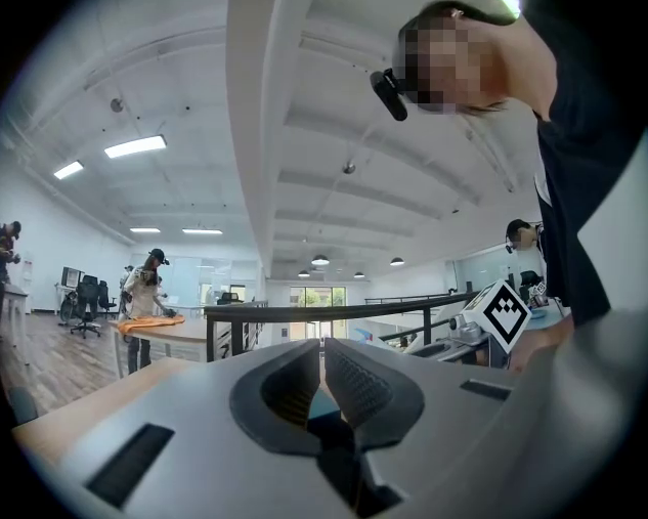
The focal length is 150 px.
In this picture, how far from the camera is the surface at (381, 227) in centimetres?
~566 cm

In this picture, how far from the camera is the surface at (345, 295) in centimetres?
~674 cm

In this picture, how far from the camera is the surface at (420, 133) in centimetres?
~205 cm

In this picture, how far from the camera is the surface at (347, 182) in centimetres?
~362 cm

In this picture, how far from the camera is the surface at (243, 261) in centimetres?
~523 cm

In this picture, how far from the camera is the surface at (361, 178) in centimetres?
~346 cm

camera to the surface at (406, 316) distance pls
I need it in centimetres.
~619 cm

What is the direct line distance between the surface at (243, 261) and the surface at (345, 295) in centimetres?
~444 cm

